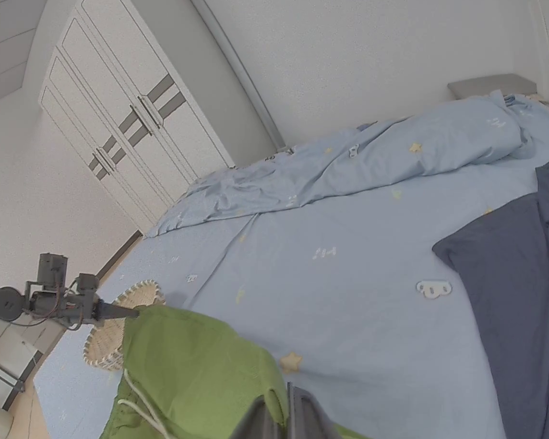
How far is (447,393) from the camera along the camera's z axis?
19.4 centimetres

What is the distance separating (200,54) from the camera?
1376mm

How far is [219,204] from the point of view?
0.974m

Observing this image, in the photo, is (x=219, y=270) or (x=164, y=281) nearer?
(x=219, y=270)

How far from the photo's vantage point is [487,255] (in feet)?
0.957

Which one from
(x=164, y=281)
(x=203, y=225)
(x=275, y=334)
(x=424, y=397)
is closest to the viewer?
(x=424, y=397)

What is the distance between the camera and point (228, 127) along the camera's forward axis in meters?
1.481

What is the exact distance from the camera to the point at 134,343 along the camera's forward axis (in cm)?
35.4

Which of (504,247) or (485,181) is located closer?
(504,247)

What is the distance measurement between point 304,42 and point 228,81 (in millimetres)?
528

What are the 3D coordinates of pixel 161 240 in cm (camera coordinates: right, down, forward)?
(-55.6, 9.0, 115.5)

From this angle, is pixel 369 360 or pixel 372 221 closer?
pixel 369 360

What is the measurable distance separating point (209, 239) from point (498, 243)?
0.790m

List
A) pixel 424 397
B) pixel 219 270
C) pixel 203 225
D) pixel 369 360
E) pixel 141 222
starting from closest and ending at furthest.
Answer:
pixel 424 397, pixel 369 360, pixel 219 270, pixel 203 225, pixel 141 222

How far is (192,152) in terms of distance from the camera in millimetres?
1538

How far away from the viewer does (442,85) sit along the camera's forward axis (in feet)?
3.850

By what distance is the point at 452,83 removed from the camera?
110.8 cm

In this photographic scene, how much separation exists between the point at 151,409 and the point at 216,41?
76.04 inches

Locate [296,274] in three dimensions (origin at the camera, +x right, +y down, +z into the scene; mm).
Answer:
(44, 109, 485)

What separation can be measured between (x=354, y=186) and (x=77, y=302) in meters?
0.668

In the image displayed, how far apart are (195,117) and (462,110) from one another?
4.151 feet

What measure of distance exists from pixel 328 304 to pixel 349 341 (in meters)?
0.082

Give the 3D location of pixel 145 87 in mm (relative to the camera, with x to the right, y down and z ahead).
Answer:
(-753, -809, 1332)
